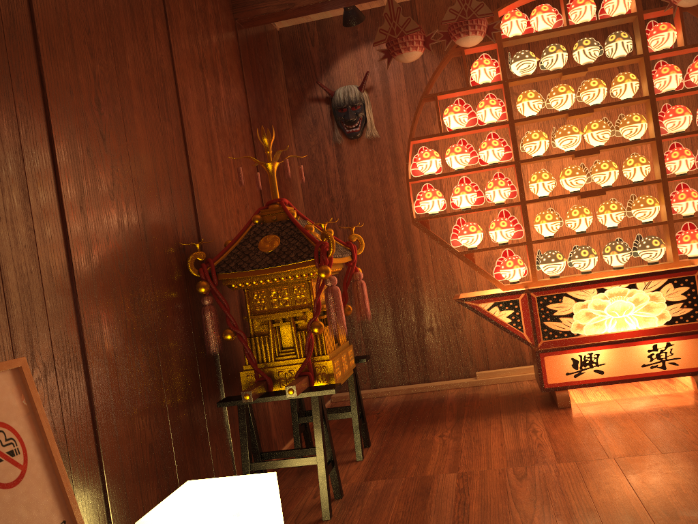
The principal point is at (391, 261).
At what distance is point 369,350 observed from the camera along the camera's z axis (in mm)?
4044

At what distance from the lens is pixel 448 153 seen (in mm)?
3317

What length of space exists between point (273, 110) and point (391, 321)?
155cm

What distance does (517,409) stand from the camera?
318 cm

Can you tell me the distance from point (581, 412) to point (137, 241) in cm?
217

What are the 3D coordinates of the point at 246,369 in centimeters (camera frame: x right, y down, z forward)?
(-58, 43, 240)

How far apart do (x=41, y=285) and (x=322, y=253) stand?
0.95 meters

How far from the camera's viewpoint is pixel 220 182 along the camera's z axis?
2.77 meters

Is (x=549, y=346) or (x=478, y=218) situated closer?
(x=549, y=346)

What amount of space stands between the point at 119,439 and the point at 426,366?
246 centimetres

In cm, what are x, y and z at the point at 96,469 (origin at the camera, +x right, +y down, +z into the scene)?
(-81, 57, 167)

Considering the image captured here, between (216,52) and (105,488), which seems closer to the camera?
(105,488)

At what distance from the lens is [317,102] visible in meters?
4.05

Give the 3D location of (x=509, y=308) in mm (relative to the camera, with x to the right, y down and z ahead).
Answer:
(621, 245, 3160)

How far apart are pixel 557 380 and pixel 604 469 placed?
36.7 inches

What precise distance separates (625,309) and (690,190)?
723 mm

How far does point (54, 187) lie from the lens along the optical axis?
5.46 ft

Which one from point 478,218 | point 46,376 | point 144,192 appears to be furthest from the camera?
point 478,218

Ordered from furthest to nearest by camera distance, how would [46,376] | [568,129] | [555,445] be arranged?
[568,129] > [555,445] > [46,376]

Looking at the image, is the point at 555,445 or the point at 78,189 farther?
the point at 555,445

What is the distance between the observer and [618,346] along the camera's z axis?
10.1 feet

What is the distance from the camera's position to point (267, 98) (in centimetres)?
363

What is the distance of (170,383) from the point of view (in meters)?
2.10
